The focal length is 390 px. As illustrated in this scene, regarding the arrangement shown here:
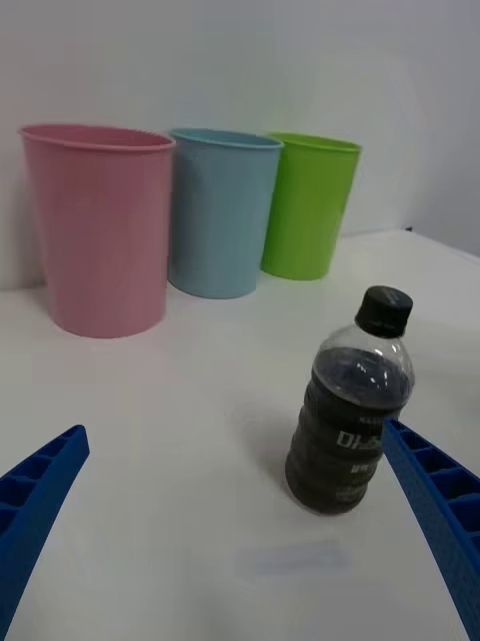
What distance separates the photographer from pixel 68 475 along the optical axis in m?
0.130

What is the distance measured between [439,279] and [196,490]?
66.3 cm

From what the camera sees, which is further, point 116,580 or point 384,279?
point 384,279

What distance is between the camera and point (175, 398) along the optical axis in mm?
407

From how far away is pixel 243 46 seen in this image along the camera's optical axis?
58.2cm

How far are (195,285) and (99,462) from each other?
1.052 ft

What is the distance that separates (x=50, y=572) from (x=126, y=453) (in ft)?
0.337

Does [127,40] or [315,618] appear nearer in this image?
[315,618]

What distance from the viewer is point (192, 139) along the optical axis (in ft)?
1.620

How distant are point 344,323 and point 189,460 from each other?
0.335 m

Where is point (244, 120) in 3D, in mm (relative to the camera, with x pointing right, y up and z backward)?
(10, 331, -642)

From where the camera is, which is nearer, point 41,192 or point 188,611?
point 188,611

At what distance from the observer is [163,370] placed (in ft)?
1.462

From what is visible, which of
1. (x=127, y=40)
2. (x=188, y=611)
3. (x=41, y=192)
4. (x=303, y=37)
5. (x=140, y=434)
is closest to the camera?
(x=188, y=611)

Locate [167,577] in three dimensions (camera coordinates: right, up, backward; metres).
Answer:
(-0.047, -0.170, -0.260)

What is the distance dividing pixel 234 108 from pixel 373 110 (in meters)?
0.333

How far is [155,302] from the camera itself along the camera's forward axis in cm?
50.7

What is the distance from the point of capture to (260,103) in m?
0.643

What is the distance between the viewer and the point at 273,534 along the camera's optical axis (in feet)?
0.960

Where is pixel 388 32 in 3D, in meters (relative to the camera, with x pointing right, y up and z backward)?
(0.274, 0.529, -0.711)

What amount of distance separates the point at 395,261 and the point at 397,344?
64.4 centimetres

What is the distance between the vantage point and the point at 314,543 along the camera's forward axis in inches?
11.43

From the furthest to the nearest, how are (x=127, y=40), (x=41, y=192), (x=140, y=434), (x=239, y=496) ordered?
1. (x=127, y=40)
2. (x=41, y=192)
3. (x=140, y=434)
4. (x=239, y=496)
